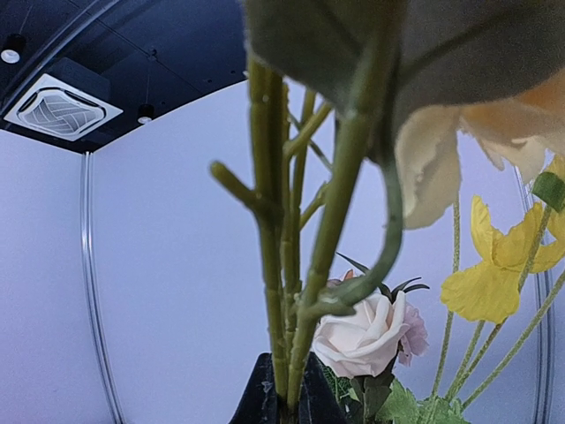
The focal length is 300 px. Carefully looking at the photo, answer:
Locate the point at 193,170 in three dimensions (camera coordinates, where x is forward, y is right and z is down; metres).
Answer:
(0.736, -0.229, -0.103)

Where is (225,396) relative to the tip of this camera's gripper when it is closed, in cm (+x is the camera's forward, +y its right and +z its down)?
(54.7, -14.6, 40.8)

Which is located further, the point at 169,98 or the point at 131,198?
the point at 169,98

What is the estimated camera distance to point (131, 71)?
2800 millimetres

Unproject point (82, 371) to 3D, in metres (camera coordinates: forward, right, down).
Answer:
(0.696, -0.625, 0.499)

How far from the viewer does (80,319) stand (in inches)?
29.77

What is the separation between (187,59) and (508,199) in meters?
3.247

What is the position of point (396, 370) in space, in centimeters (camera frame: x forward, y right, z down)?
(52.4, 23.0, 32.5)

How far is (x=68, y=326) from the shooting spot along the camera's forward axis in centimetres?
70.4

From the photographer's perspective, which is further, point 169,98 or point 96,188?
point 169,98

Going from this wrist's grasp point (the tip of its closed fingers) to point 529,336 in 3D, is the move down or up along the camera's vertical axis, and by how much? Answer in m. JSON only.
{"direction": "down", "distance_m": 0.207}

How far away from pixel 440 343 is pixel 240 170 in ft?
1.891

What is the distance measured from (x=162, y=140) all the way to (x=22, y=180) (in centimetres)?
45.9

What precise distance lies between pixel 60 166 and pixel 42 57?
1.687 m

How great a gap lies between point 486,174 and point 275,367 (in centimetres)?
60.9

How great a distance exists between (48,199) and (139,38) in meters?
2.433

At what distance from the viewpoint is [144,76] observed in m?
2.956

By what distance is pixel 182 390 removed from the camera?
0.682 m

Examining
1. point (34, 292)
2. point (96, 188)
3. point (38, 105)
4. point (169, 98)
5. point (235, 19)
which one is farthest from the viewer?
point (169, 98)

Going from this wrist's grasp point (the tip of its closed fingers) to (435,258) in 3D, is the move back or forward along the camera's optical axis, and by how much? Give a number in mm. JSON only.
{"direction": "forward", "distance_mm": 436}

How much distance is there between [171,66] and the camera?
291.4 centimetres

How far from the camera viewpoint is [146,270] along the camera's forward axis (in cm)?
75.6

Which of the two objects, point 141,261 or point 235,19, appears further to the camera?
point 235,19

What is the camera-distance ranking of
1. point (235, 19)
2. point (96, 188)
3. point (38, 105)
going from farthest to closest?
point (235, 19)
point (38, 105)
point (96, 188)

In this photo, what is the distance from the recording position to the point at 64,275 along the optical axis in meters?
0.741

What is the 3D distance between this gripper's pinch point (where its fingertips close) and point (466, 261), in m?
0.547

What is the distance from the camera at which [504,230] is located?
486mm
